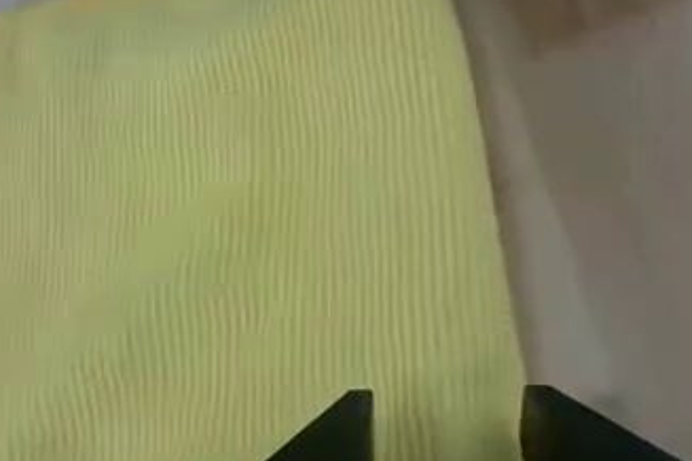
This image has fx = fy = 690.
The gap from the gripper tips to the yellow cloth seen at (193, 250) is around 0.069 m.
